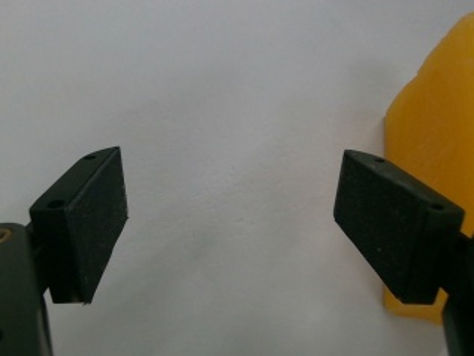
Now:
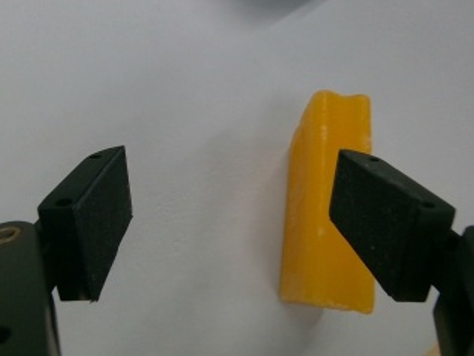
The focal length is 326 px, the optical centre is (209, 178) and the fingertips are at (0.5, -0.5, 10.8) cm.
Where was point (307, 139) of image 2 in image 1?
[456, 73]
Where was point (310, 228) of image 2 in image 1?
out of view
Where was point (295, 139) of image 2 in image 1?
[404, 97]
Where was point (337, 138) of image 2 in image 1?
out of view
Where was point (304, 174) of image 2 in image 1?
[453, 119]
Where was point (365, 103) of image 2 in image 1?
out of view
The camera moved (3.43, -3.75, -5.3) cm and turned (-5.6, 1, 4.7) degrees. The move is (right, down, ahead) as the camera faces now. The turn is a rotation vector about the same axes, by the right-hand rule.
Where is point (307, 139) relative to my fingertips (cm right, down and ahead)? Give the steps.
Same point in image 1: (456, 73)
Lens distortion: small
Without the rotation = (456, 73) rotated by (5.6, -1, -4.7) degrees = (446, 18)
Shift in x = 446 - 307 = 139 px
Pixels from centre = 446 - 209 = 237 px
Depth = (focal length · move right - pixels from centre · move ahead) / shift = (326 · 3.43 - 237 · (-5.3)) / 139 = (1118.18 - (-1256.1)) / 139 = 2374.28 / 139 = 17.1 cm
Right of the camera = (x - centre x) · depth / focal length = (307 - 209) · 17.1 / 326 = 5.1 cm
Down from the camera = (y - centre y) · depth / focal length = (139 - 178) · 17.1 / 326 = -2.0 cm
Offset = (right, down, depth) - fingertips = (5.1, -2.0, 17.1) - (0.5, -0.5, 10.8) = (4.6, -1.5, 6.3) cm
Would closing now pinch that exact spot? no
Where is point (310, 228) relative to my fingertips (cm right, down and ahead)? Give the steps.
Same point in image 1: out of view, so can't triangulate
Estimated depth ≈ 14.6 cm
Right of the camera = (x - centre x) · depth / focal length = (310 - 209) · 14.6 / 326 = 4.5 cm
Down from the camera = (y - centre y) · depth / focal length = (228 - 178) · 14.6 / 326 = 2.2 cm
Offset = (right, down, depth) - fingertips = (4.5, 2.2, 14.6) - (0.5, -0.5, 10.8) = (4.0, 2.7, 3.8) cm
Would closing now pinch that exact spot? no
